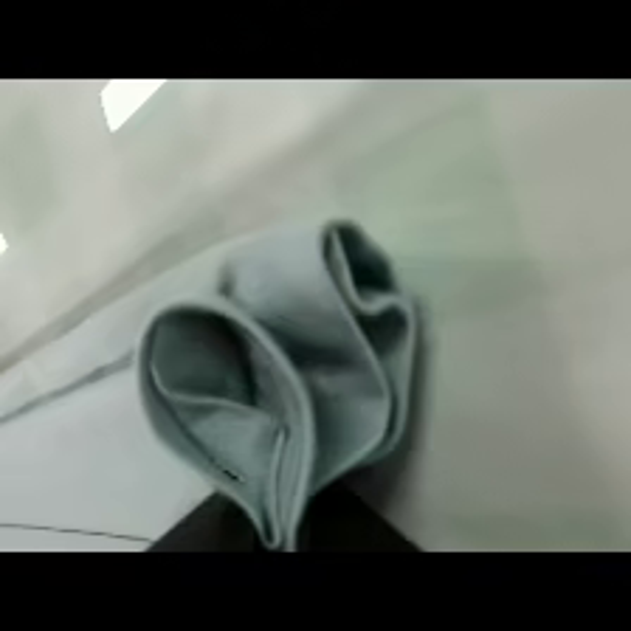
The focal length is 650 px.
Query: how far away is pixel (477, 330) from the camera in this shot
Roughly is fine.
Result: 13cm
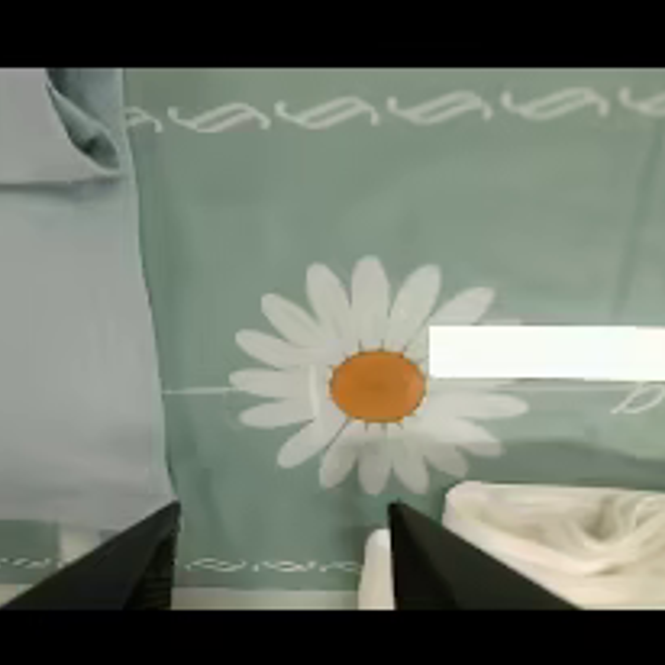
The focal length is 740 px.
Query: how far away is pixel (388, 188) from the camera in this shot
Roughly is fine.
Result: 26cm
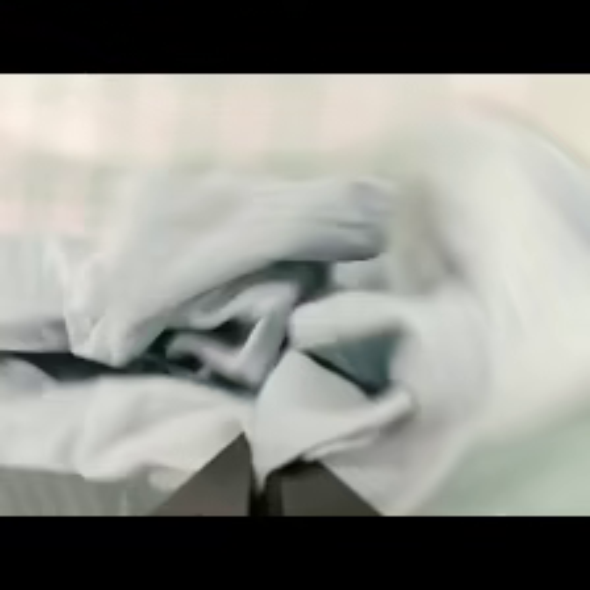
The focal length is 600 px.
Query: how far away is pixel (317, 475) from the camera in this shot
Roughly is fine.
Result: 15cm
